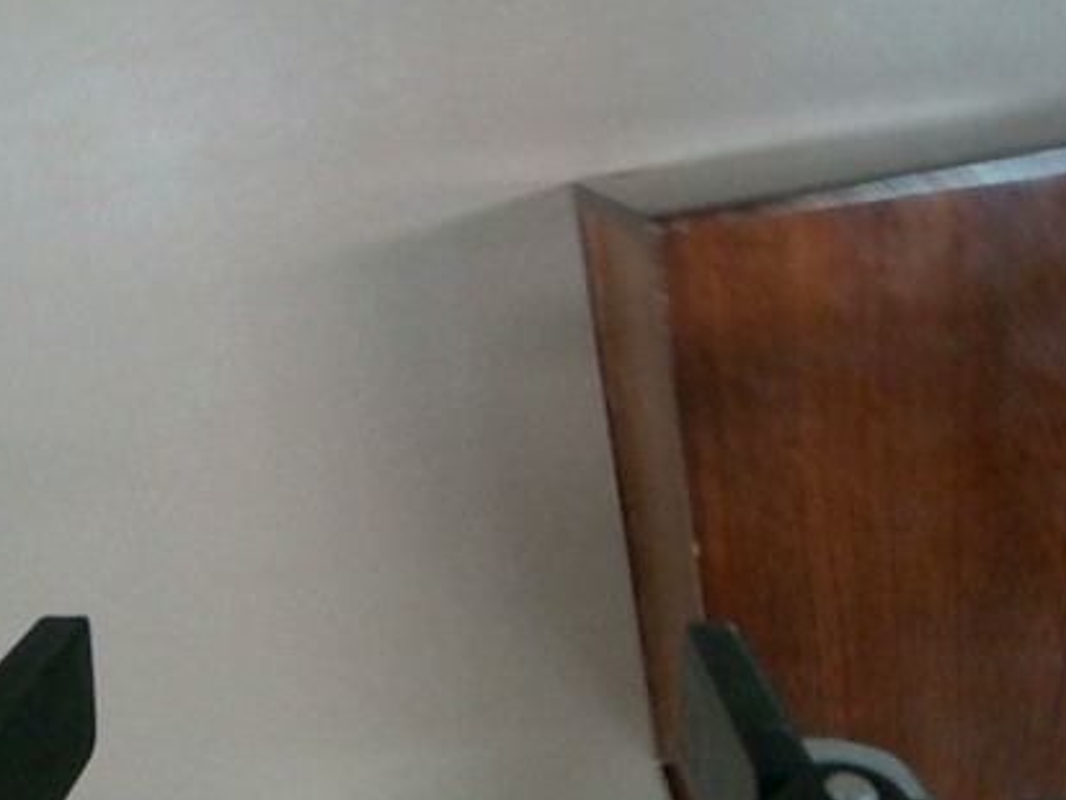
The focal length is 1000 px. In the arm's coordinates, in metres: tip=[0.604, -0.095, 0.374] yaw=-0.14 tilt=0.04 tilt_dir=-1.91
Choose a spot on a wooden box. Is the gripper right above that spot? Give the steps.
Wooden box: pixel (938, 419)
Where the gripper would land: (437, 317)
Gap right in the image: about 0.172 m
Gap up in the image: about -0.005 m
Image right, in the arm's axes = (cos(yaw), sin(yaw)) = (cos(-0.14), sin(-0.14)) = (0.990, -0.140)
Image up, in the arm's axes = (-sin(yaw), cos(yaw)) = (0.140, 0.990)
Move = gap right * image right + gap up * image up = 0.172 * (0.990, -0.140) + (-0.005) * (0.140, 0.990) = (0.170, -0.029) m
New position = tip + move = (0.604, -0.095) + (0.170, -0.029) = (0.774, -0.124) m
Distance to move = sqrt(0.170^2 + (-0.029)^2) = 0.172 m
Lined up (within 0.02 m)? 0.172 >= 0.02, so no
